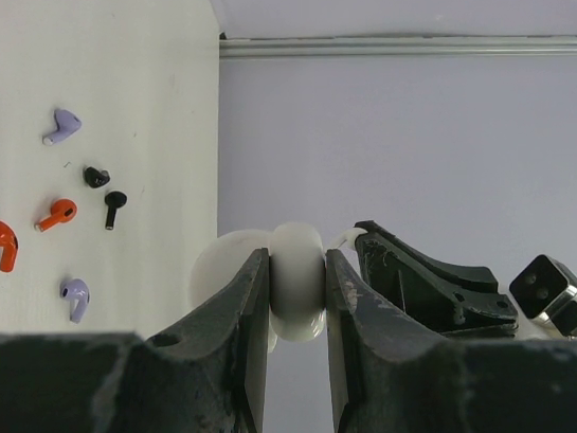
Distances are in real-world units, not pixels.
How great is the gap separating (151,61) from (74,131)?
202mm

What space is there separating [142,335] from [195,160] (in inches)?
11.59

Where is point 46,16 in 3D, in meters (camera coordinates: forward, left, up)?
(0.267, 0.157, 0.130)

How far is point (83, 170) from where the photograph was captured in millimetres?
314

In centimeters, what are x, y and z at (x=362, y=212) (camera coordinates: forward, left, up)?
(84.8, -15.3, 0.9)

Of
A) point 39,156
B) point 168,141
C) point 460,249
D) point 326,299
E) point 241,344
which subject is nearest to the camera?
point 241,344

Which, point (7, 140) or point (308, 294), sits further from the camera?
point (7, 140)

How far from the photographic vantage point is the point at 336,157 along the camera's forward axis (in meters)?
0.858

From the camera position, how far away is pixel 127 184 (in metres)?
0.392

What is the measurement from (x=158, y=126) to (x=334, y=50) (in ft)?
1.699

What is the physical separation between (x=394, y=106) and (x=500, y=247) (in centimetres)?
36.6

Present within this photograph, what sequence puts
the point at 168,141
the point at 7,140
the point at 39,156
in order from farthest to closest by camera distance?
the point at 168,141 → the point at 39,156 → the point at 7,140

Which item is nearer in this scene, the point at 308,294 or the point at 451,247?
the point at 308,294

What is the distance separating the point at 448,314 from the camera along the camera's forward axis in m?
0.280

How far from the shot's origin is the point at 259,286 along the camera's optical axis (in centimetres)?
10.9

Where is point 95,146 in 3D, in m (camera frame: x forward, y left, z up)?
(0.332, 0.154, 0.056)

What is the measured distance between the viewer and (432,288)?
0.276 metres

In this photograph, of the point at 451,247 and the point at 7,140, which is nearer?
the point at 7,140

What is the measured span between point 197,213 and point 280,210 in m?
0.241

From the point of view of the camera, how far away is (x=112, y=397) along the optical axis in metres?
0.032

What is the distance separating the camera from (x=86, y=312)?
31.7 centimetres

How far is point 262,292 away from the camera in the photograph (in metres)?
0.113

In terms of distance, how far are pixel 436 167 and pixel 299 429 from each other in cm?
59.8
